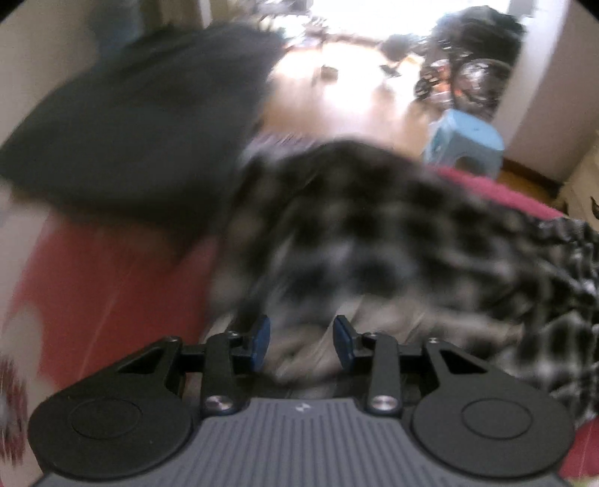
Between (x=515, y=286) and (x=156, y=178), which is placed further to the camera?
(x=515, y=286)

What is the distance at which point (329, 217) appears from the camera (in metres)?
0.262

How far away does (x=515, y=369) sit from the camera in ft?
0.616

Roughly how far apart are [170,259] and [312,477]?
0.253 meters

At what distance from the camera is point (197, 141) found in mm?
164

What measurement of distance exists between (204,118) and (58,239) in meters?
0.258

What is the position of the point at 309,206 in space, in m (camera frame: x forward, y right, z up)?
(0.265, 0.010, 0.037)

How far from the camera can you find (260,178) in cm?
26.8

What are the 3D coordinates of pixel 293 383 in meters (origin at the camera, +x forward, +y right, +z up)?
(0.189, -0.004, -0.100)

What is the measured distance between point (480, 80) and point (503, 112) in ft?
1.155

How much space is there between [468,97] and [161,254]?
2012 millimetres

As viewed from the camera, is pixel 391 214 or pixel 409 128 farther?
pixel 409 128

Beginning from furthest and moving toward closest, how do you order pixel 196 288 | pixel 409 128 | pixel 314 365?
pixel 409 128, pixel 196 288, pixel 314 365

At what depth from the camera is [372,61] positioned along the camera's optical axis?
195.1 cm

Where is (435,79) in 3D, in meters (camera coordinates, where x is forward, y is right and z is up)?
(1.482, 0.913, 1.119)

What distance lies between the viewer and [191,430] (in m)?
0.046

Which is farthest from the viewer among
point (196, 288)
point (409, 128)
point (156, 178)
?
point (409, 128)

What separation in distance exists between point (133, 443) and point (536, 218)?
1.486ft

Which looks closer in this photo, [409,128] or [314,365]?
[314,365]

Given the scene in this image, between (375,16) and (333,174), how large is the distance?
2888mm

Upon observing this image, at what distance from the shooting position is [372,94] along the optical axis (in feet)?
5.129

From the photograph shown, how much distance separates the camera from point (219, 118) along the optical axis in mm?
173

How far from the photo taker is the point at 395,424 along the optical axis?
4.8 cm
